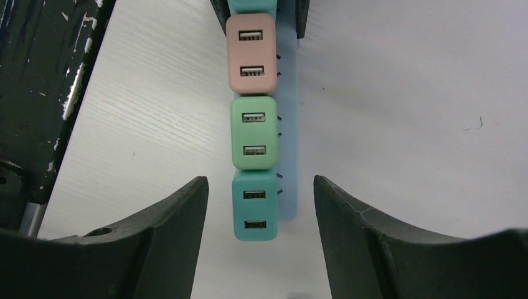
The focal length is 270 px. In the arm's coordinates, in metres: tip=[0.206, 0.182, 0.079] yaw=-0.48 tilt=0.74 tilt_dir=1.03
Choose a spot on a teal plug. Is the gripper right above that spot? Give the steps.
Teal plug: at (253, 185)
Going straight down, the gripper lands at: (259, 180)
Gap right in the picture ≈ -0.004 m
Gap up in the picture ≈ -0.002 m
Picture right, in the arm's axes = (cos(yaw), sin(yaw)) = (cos(-0.48), sin(-0.48)) = (0.887, -0.462)
Picture up, in the arm's axes = (-sin(yaw), cos(yaw)) = (0.462, 0.887)
Move = gap right * picture right + gap up * picture up = -0.004 * (0.887, -0.462) + (-0.002) * (0.462, 0.887) = (-0.004, 0.000) m
Goal = tip + move = (0.206, 0.182) + (-0.004, 0.000) = (0.202, 0.182) m
Length of the move = sqrt((-0.004)^2 + 0.000^2) = 0.004 m
Lined up (within 0.02 m)? 0.004 < 0.02, so yes
